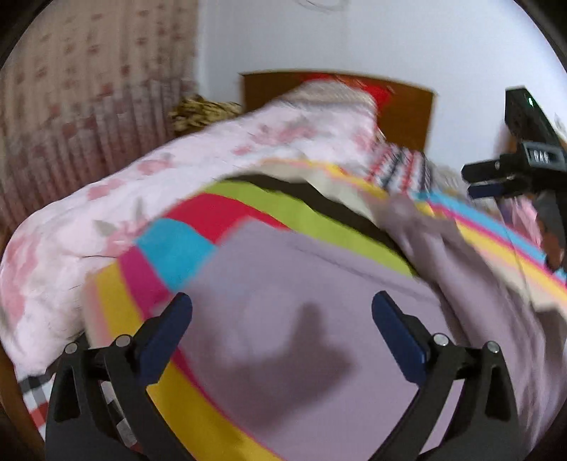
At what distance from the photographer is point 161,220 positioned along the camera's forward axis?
30.6 centimetres

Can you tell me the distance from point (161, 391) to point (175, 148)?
88.2 centimetres

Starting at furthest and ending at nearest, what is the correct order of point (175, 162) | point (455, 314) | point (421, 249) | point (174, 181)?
point (175, 162) > point (174, 181) > point (421, 249) > point (455, 314)

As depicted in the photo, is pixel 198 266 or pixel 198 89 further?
pixel 198 89

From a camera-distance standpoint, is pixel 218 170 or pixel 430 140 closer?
pixel 218 170

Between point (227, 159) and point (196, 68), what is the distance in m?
1.753

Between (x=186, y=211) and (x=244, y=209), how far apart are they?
0.093 metres

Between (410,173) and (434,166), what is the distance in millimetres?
409

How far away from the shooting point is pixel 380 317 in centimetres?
9.6

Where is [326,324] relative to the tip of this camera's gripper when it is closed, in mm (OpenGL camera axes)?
(33, -32, -19)

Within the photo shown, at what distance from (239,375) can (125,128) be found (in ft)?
5.778

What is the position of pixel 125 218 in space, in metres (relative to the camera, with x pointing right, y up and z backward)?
(-0.337, 0.032, -0.383)

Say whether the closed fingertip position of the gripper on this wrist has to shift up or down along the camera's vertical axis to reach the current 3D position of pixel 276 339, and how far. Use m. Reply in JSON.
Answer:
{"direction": "down", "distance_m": 0.039}

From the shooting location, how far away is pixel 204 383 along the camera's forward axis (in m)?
0.124

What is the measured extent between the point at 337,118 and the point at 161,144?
4.702ft

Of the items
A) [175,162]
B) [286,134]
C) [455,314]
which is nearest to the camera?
[455,314]

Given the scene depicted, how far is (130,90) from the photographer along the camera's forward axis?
104.6 cm

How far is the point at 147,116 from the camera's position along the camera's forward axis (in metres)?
1.295

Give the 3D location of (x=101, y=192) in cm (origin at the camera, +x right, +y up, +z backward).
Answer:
(-52.7, 12.1, -46.7)

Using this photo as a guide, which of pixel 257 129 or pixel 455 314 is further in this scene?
pixel 257 129

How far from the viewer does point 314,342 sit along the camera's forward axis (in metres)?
0.140

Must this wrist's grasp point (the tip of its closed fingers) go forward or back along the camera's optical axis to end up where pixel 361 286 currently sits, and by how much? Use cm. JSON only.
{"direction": "forward", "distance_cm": 4.4}

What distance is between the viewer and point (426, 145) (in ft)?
3.711

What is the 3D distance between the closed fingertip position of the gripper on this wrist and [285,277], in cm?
5.3

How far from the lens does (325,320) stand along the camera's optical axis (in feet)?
0.500

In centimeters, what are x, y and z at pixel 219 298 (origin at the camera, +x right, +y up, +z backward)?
(-5.2, -5.3, -16.9)

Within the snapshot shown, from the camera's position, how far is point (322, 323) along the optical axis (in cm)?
15.0
